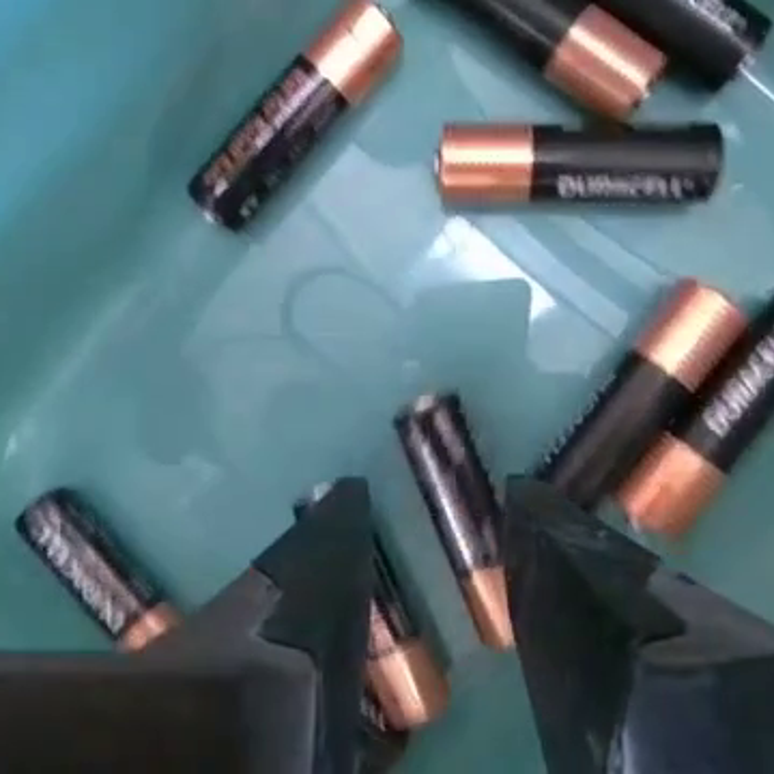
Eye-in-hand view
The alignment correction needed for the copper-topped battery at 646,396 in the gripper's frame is 41mm right and 11mm up.
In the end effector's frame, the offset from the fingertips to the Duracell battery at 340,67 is 14mm left, 67mm up and 44mm forward.
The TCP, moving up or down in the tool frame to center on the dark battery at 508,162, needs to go 51mm up.
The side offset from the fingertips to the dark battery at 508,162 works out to 16mm right.
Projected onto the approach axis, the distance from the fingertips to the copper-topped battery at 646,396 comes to 21mm.
